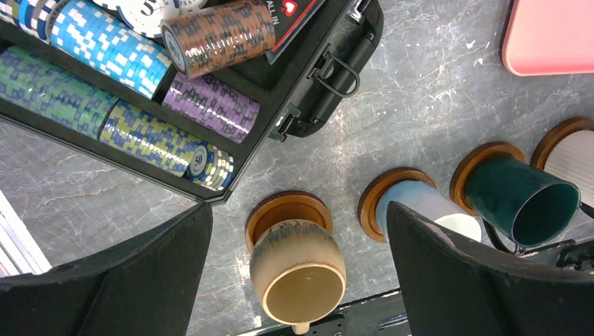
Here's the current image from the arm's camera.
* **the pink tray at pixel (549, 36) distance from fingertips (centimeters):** 38.9
